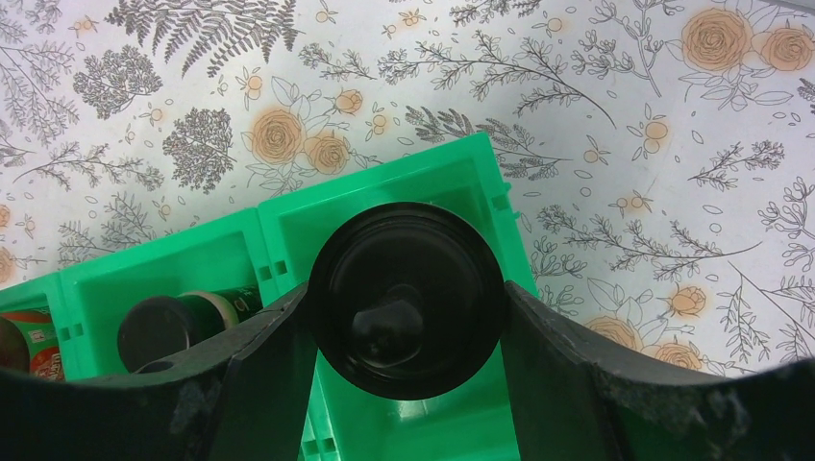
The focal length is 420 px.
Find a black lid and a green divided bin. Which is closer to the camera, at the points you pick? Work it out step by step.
Black lid: at (406, 303), depth ≈ 10.7 cm
Green divided bin: at (256, 247), depth ≈ 21.0 cm
Comparison: 10.7 < 21.0
Closer: black lid
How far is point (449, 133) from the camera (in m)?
0.277
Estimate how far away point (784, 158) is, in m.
0.247
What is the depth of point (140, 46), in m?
0.312
